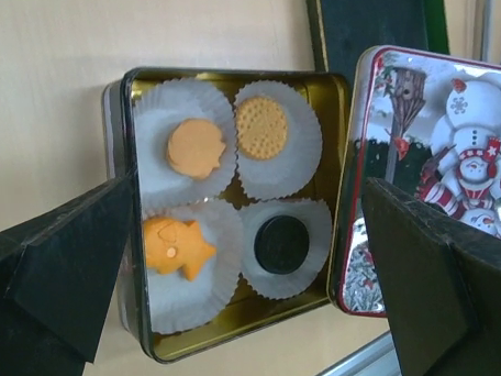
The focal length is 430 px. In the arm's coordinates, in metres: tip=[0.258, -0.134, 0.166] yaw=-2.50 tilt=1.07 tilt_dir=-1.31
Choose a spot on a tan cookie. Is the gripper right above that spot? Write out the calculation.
Tan cookie: at (262, 121)
Spot straight below the gripper: (119, 178)
Gap right in the image ≈ 0.100 m
Gap up in the image ≈ 0.040 m
Image right, in the arm's axes = (cos(yaw), sin(yaw)) = (cos(-2.50), sin(-2.50)) = (-0.801, -0.598)
Image up, in the arm's axes = (-sin(yaw), cos(yaw)) = (0.598, -0.801)
Move = gap right × image right + gap up × image up = 0.100 × (-0.801, -0.598) + 0.040 × (0.598, -0.801) = (-0.056, -0.092) m
Goal = tip + move = (0.258, -0.134) + (-0.056, -0.092) = (0.202, -0.226) m
Distance to move = √((-0.056)² + (-0.092)²) = 0.108 m
Lined up (within 0.02 m)? 0.108 ≥ 0.02, so no
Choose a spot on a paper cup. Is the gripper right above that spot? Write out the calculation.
Paper cup: at (276, 177)
Spot straight below the gripper: (119, 178)
Gap right in the image ≈ 0.116 m
Gap up in the image ≈ -0.002 m
Image right, in the arm's axes = (cos(yaw), sin(yaw)) = (cos(-2.50), sin(-2.50)) = (-0.801, -0.598)
Image up, in the arm's axes = (-sin(yaw), cos(yaw)) = (0.598, -0.801)
Move = gap right × image right + gap up × image up = 0.116 × (-0.801, -0.598) + (-0.002) × (0.598, -0.801) = (-0.094, -0.068) m
Goal = tip + move = (0.258, -0.134) + (-0.094, -0.068) = (0.164, -0.202) m
Distance to move = √((-0.094)² + (-0.068)²) = 0.116 m
Lined up (within 0.02 m)? 0.116 ≥ 0.02, so no
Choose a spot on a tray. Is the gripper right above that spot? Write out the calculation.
Tray: at (249, 311)
Spot straight below the gripper: (119, 178)
Gap right in the image ≈ 0.086 m
Gap up in the image ≈ -0.097 m
Image right, in the arm's axes = (cos(yaw), sin(yaw)) = (cos(-2.50), sin(-2.50)) = (-0.801, -0.598)
Image up, in the arm's axes = (-sin(yaw), cos(yaw)) = (0.598, -0.801)
Move = gap right × image right + gap up × image up = 0.086 × (-0.801, -0.598) + (-0.097) × (0.598, -0.801) = (-0.127, 0.026) m
Goal = tip + move = (0.258, -0.134) + (-0.127, 0.026) = (0.131, -0.108) m
Distance to move = √((-0.127)² + 0.026²) = 0.130 m
Lined up (within 0.02 m)? 0.130 ≥ 0.02, so no
